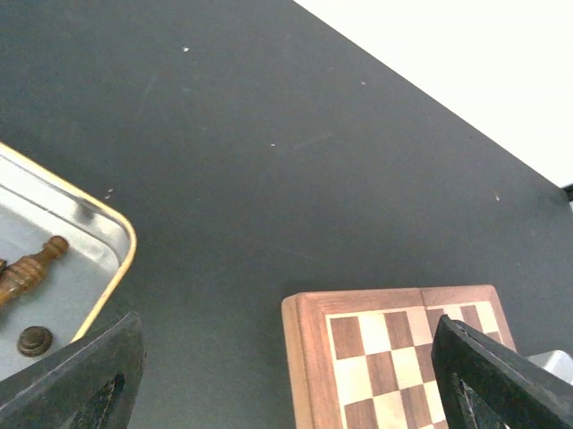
Given the gripper's current pointing direction, how far ahead of the fingertips is the dark brown turned wooden chessman?
Options: 82 mm | 57 mm

82 mm

How big is the gap between the gripper tips and the gold-rimmed metal tin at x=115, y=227?
Options: 82 mm | 144 mm

144 mm

left or right for the dark brown turned wooden chessman
Options: left | right

left

